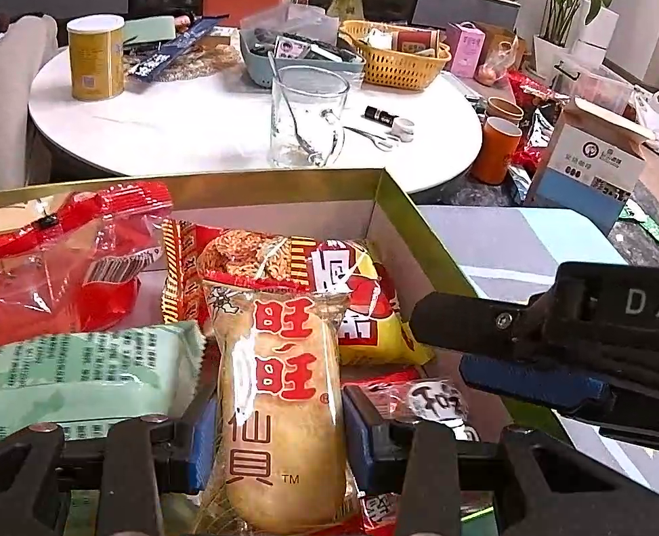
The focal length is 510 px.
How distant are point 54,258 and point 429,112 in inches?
28.43

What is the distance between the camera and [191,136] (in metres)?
0.608

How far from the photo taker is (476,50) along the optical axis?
220.2 cm

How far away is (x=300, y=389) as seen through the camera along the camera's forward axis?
0.441 ft

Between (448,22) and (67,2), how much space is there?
178.4cm

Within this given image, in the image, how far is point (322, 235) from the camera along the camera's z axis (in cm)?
30.5

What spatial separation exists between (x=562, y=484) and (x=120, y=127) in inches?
25.50

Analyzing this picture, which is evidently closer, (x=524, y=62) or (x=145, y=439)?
(x=145, y=439)

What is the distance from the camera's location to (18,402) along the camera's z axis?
0.127 meters

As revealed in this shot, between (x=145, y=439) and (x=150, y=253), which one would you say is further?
(x=150, y=253)

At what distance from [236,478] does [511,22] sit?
2.859 m

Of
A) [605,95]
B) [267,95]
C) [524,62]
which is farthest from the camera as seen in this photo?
[524,62]

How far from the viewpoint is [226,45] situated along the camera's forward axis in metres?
0.806

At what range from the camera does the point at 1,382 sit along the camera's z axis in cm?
13.2

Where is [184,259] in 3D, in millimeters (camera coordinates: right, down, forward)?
(-70, -4, 239)

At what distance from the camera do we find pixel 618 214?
0.653 m

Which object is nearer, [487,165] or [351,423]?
[351,423]

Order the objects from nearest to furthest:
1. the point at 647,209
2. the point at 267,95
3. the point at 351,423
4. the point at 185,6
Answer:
the point at 351,423
the point at 267,95
the point at 647,209
the point at 185,6

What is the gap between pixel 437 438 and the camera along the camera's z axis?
3.75 inches

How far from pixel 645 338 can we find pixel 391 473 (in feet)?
0.194

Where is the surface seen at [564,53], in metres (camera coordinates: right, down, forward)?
(1.356, -1.206, 2.481)

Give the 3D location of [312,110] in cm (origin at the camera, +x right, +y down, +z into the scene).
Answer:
(-1.6, -16.8, 52.4)

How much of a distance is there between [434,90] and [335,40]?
203mm
